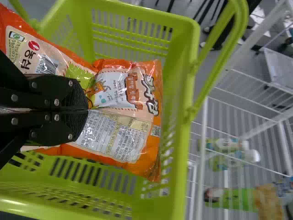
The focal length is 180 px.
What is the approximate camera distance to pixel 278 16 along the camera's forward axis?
1.098ft

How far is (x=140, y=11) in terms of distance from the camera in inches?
11.77

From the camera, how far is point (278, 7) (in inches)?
12.94

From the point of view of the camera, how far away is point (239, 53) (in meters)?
0.41

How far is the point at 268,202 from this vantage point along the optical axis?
0.37 metres
